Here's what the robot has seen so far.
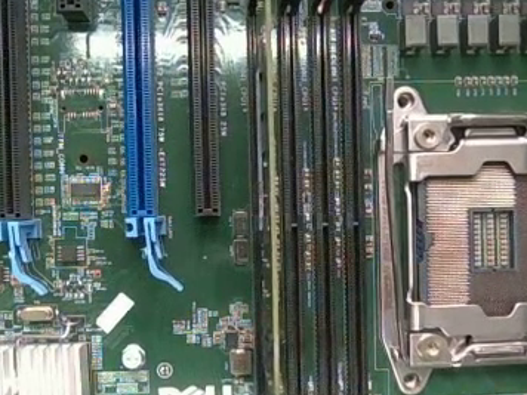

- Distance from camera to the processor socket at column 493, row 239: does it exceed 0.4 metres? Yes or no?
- No
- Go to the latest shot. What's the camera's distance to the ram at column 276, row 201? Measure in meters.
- 0.192 metres
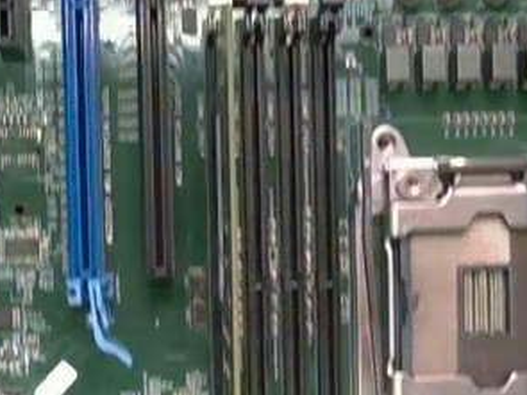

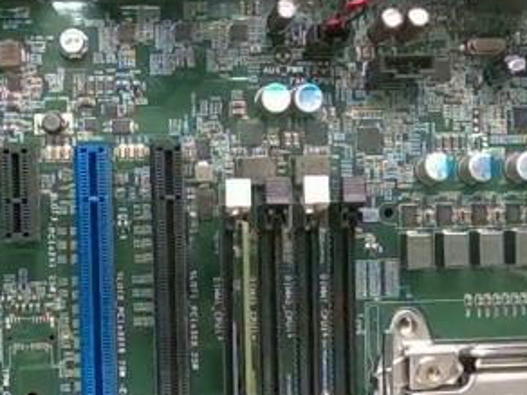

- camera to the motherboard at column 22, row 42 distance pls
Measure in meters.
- 0.196 metres
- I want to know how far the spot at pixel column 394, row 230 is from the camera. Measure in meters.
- 0.208 metres
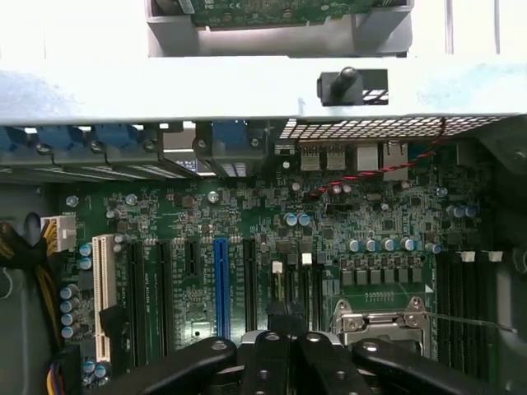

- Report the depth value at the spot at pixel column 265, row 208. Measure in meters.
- 0.238 metres
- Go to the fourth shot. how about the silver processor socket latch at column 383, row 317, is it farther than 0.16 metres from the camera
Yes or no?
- Yes
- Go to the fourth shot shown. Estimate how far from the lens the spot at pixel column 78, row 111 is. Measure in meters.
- 0.084 metres
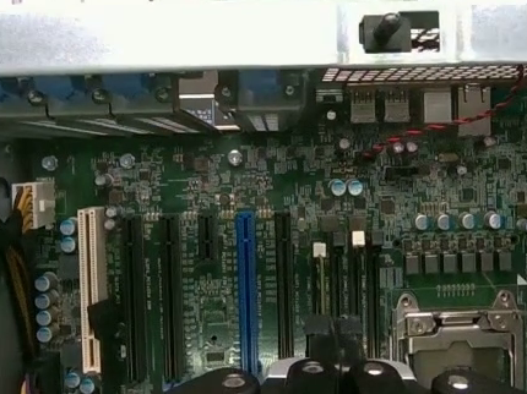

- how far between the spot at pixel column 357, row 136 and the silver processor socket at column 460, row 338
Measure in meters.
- 0.125 metres
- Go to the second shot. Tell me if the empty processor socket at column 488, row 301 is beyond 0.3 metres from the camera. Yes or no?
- No
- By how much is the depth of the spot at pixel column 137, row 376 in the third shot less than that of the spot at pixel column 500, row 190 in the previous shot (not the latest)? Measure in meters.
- 0.041 metres
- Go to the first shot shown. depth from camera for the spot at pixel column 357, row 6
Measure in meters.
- 0.193 metres
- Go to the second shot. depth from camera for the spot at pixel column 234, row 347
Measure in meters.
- 0.202 metres
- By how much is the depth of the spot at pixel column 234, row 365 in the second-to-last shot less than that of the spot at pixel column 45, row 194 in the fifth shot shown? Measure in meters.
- 0.166 metres
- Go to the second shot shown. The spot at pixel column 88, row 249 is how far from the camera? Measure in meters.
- 0.192 metres
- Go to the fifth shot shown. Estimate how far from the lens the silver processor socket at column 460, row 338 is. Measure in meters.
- 0.263 metres
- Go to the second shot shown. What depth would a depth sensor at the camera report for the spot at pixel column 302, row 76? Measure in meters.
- 0.207 metres
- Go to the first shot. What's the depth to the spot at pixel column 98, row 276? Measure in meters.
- 0.189 metres
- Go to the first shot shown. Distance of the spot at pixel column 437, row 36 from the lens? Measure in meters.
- 0.194 metres
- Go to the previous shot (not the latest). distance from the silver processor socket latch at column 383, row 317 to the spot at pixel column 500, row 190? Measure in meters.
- 0.129 metres
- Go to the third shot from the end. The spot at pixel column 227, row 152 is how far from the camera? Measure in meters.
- 0.203 metres
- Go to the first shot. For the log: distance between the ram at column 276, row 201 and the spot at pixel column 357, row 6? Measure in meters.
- 0.069 metres
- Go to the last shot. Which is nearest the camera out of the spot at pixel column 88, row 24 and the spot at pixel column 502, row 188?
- The spot at pixel column 88, row 24
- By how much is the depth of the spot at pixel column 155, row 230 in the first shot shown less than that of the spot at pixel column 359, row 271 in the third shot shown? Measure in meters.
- 0.027 metres
